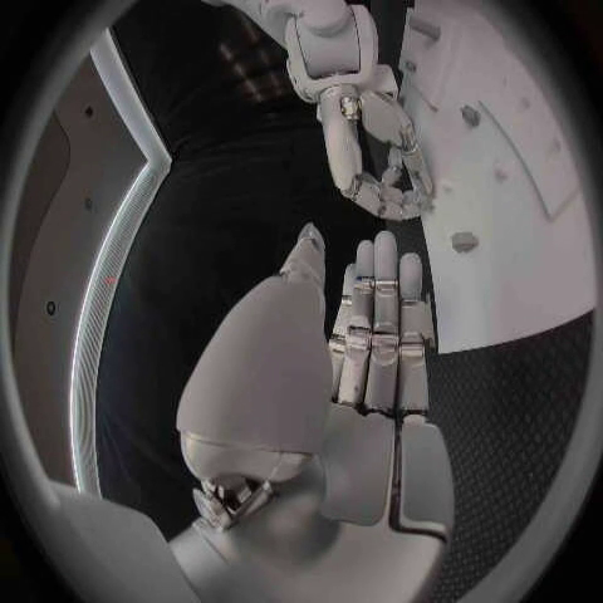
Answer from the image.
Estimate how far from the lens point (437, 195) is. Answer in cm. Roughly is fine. 16 cm
